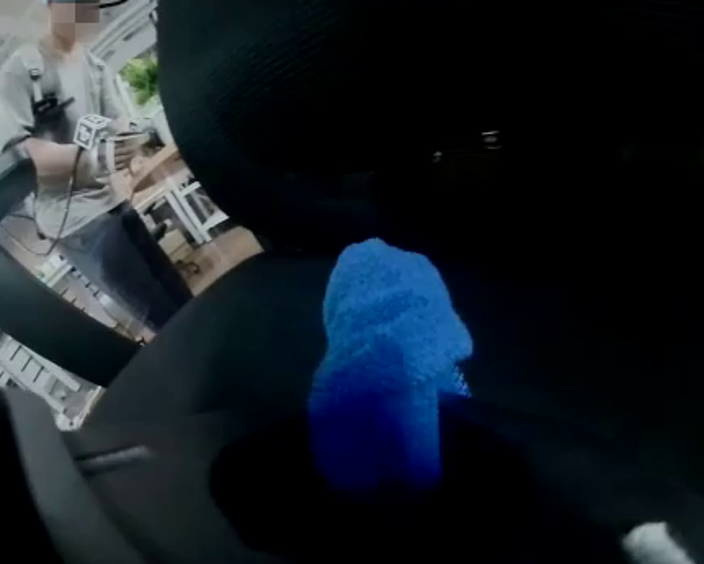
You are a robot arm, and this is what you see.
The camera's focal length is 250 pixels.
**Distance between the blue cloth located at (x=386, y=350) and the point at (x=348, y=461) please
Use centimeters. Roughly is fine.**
~4 cm

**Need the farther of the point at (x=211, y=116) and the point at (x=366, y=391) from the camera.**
The point at (x=211, y=116), it's more distant.

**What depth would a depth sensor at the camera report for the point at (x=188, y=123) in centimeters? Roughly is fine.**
About 15 cm.

